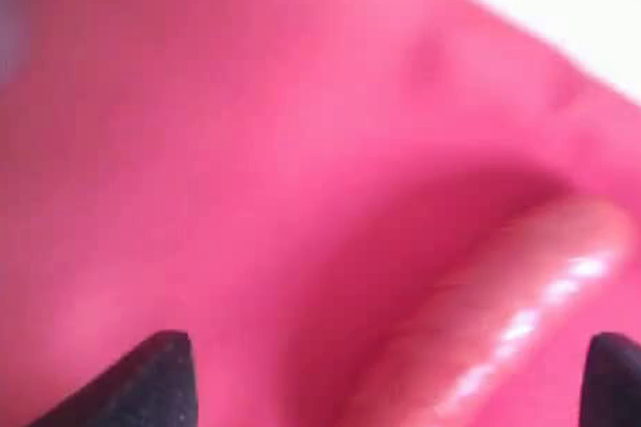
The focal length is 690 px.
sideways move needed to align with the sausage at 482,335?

2.2 cm right

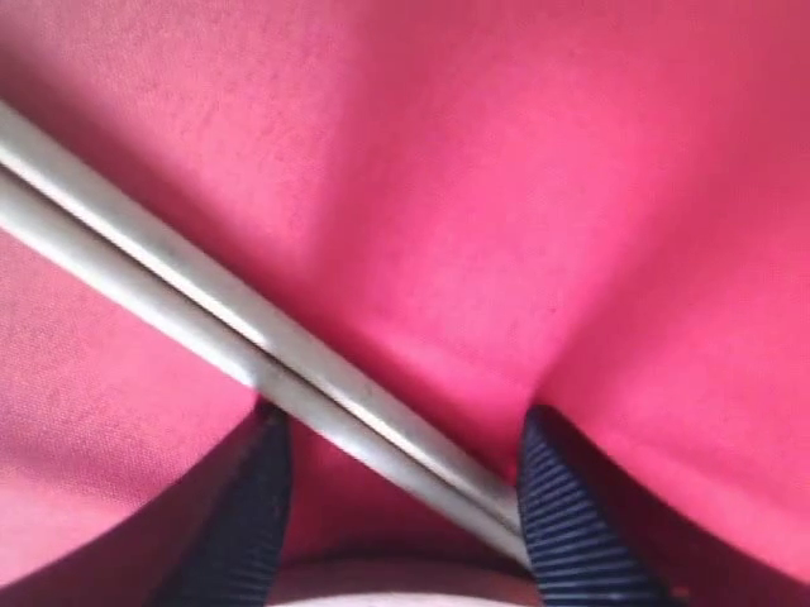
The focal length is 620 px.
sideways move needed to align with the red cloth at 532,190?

1.9 cm right

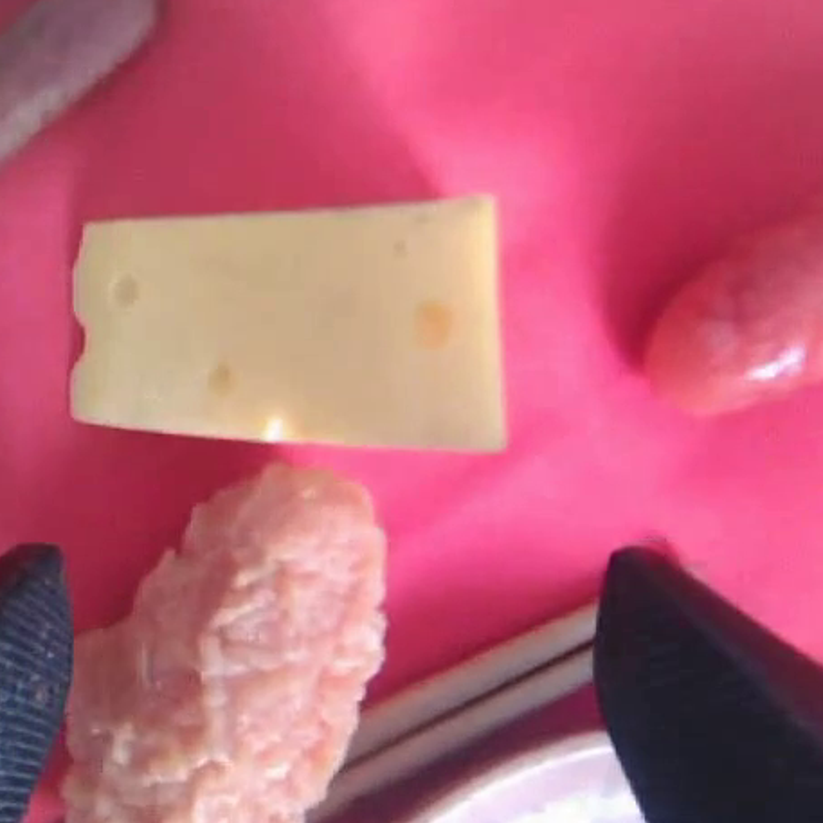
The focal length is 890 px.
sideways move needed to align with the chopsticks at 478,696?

2.4 cm right

